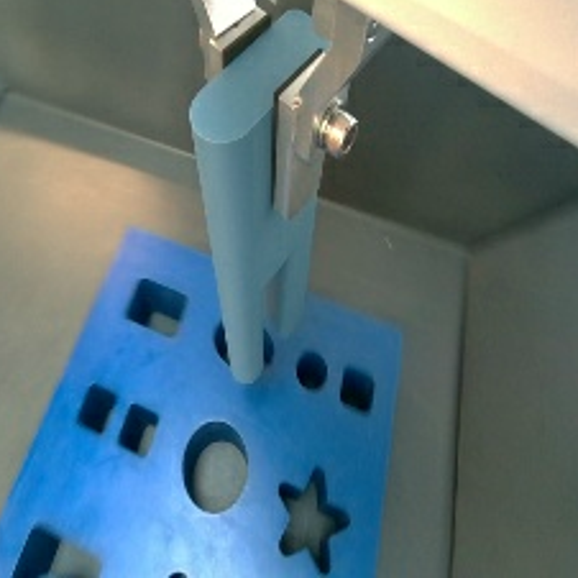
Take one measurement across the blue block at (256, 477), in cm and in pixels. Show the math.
Physical span ≈ 23.0 cm
Edge pixels: (52, 400), (380, 524)
Span in pixels = √((380 - 52)² + (524 - 400)²) = 351 px
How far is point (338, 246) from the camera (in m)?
0.386
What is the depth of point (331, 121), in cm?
11.4
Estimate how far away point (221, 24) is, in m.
0.124
